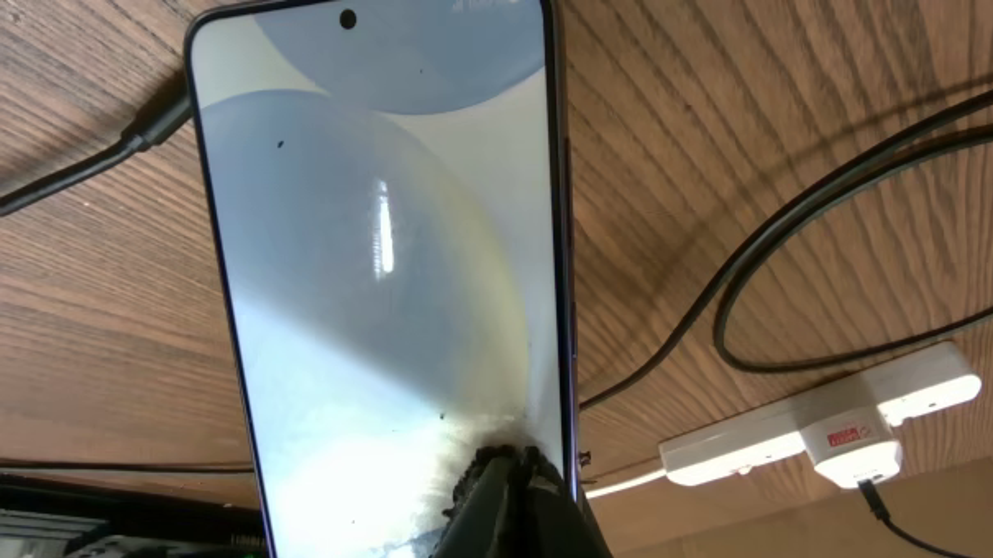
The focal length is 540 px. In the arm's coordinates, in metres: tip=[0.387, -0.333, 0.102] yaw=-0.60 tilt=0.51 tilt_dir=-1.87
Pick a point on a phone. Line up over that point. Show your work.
Phone: pixel (381, 120)
Going straight down, the gripper lands at: (513, 431)
Gap right in the image ≈ -0.017 m
Gap up in the image ≈ 0.039 m
Image right, in the arm's axes = (cos(yaw), sin(yaw)) = (cos(-0.60), sin(-0.60)) = (0.825, -0.565)
Image up, in the arm's axes = (-sin(yaw), cos(yaw)) = (0.565, 0.825)
Move = gap right · image right + gap up · image up = -0.017 · (0.825, -0.565) + 0.039 · (0.565, 0.825) = (0.008, 0.042) m
New position = tip + move = (0.387, -0.333) + (0.008, 0.042) = (0.395, -0.291) m
Distance to move = √(0.008² + 0.042²) = 0.043 m
Lined up already (within 0.02 m)? 0.043 ≥ 0.02, so no
